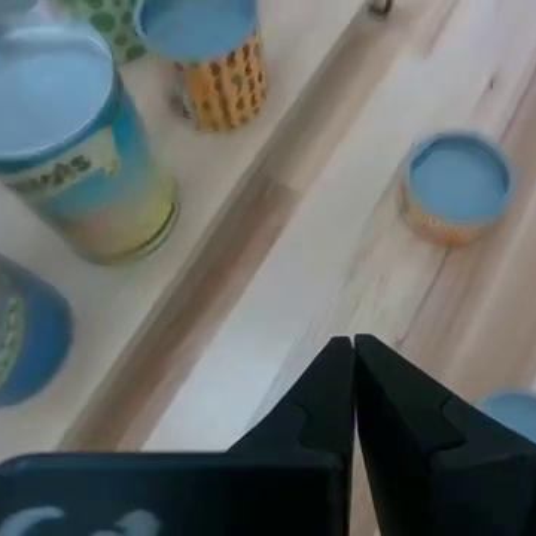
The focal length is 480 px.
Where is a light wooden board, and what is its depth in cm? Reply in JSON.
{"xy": [118, 297], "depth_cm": 25.1}
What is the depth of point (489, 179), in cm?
29.6
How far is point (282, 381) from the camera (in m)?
0.282
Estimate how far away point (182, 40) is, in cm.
24.2
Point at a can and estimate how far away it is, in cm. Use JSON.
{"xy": [29, 99], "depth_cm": 17.7}
